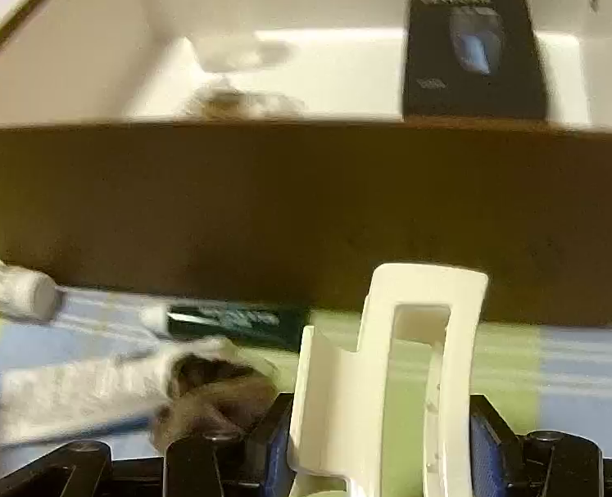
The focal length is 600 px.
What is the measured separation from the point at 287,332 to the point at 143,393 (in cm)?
7.4

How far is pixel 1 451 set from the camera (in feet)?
0.894

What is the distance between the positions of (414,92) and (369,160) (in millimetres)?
130

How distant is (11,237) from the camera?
11.57 inches

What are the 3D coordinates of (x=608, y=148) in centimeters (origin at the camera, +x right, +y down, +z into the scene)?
(9.7, -3.3, 17.5)

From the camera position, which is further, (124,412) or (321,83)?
(321,83)

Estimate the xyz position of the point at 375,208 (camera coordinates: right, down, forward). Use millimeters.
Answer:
(26, -15, 222)

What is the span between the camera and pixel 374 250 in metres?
0.244

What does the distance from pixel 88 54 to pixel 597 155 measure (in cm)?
33.4

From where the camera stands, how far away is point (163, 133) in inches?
8.34

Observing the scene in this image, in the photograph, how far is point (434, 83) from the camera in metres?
0.318

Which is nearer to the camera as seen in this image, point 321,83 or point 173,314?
point 173,314

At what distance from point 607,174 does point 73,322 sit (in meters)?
0.277

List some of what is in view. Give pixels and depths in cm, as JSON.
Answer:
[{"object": "black rectangular carton", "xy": [475, 53], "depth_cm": 33.1}]

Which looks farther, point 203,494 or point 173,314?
point 173,314

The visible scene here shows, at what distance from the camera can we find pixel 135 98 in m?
0.436

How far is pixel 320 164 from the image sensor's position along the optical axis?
8.25 inches

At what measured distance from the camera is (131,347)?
11.99 inches
